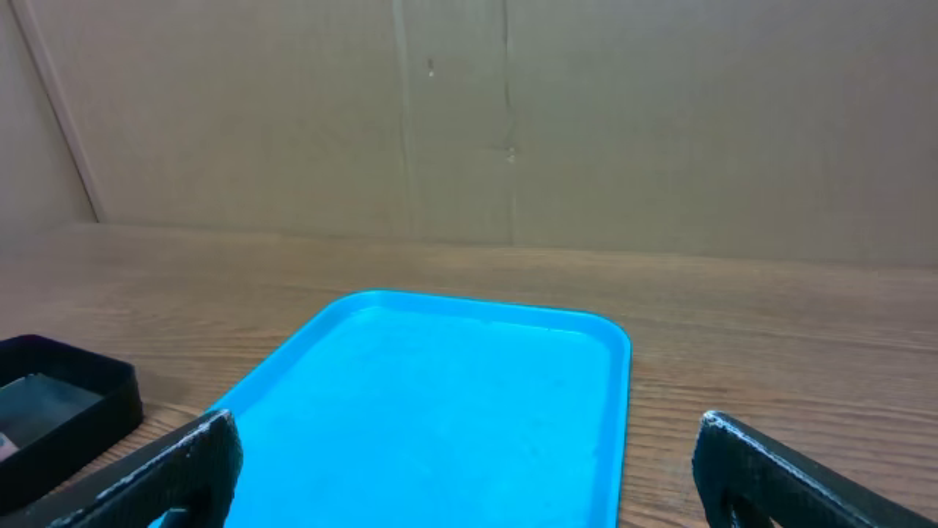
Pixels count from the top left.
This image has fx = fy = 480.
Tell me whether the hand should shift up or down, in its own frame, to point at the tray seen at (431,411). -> Down.
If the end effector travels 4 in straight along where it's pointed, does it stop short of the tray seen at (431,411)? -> Yes.
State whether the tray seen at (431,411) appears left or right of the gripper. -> Left.
